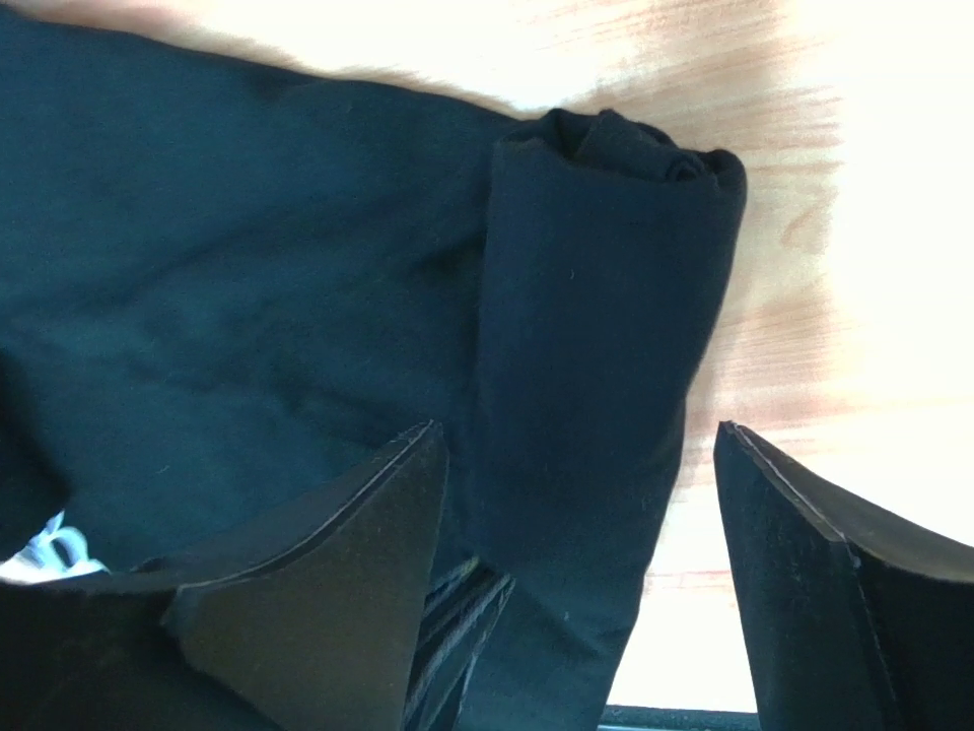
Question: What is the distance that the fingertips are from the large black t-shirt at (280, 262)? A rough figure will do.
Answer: 10 cm

